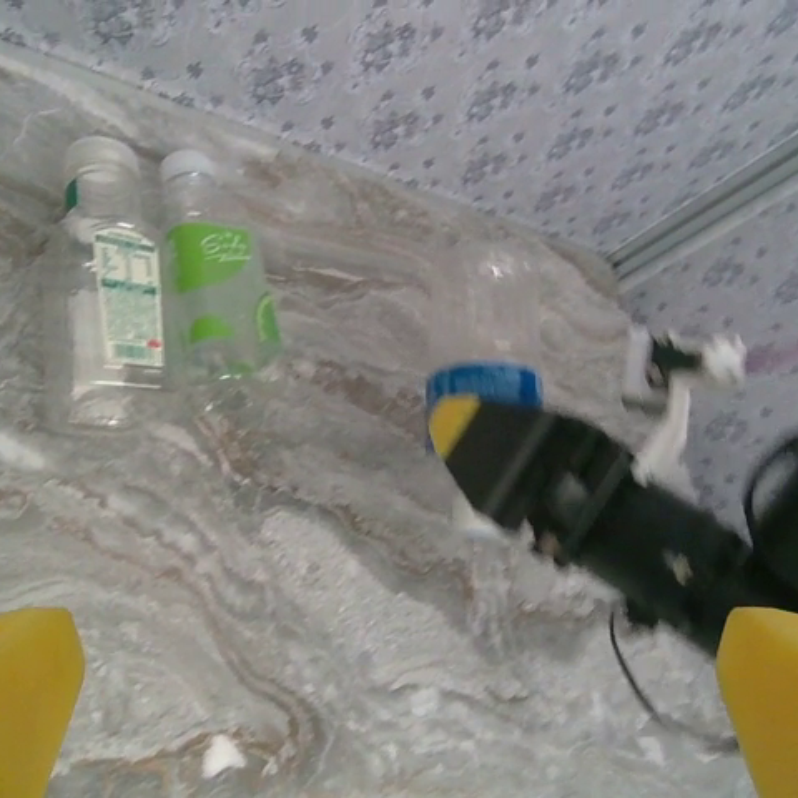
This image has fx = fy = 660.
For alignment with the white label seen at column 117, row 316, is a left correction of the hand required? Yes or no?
Yes
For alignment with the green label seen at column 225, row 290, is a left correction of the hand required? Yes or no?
Yes
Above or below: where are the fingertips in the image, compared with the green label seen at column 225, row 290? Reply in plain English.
The fingertips appear below the green label seen at column 225, row 290 in the image.
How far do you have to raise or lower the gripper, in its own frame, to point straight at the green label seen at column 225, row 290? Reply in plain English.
The gripper should go 27 millimeters down.
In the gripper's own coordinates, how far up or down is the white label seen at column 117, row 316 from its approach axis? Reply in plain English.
Shift 24 millimeters down.
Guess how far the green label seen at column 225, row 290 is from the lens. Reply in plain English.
I'd estimate 354 millimeters.
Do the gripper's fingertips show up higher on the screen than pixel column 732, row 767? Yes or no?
Yes.
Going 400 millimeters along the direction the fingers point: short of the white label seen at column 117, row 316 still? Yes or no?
No
